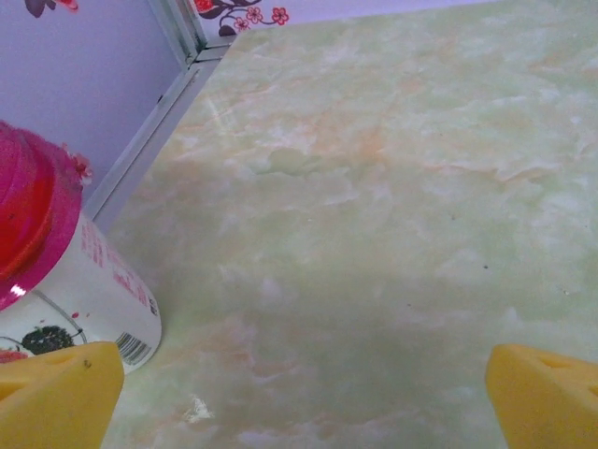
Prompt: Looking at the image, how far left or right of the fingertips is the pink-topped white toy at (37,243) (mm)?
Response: Left by 81 millimeters.

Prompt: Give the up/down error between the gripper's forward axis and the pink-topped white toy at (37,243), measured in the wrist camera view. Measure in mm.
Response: Up by 13 millimeters.

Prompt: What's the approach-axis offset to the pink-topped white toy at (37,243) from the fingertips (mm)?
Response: 24 millimeters.

